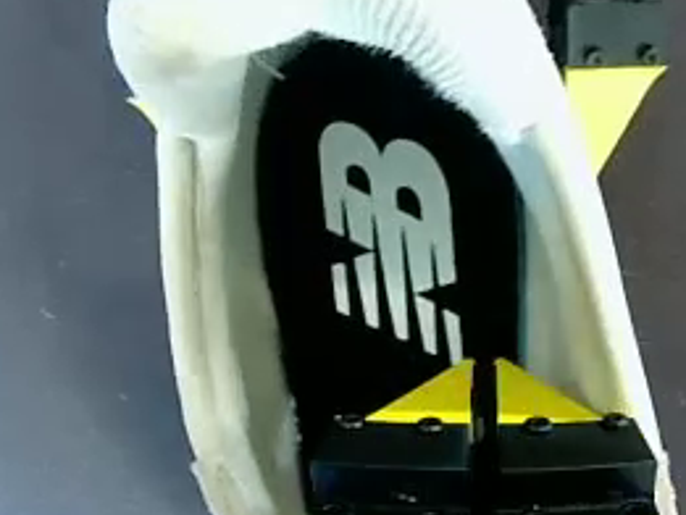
depth from camera for the black insole @ (x=385, y=224)
Use cm.
=> 11.7 cm.
Which one is more in the foreground, pixel (x=387, y=424) or pixel (x=40, y=140)?
=> Pixel (x=387, y=424).
How far does pixel (x=67, y=114) lie from the point of view of this shot, in cm?
=> 17.8 cm.
What depth does the camera see pixel (x=80, y=411) at, in cm?
=> 20.2 cm.
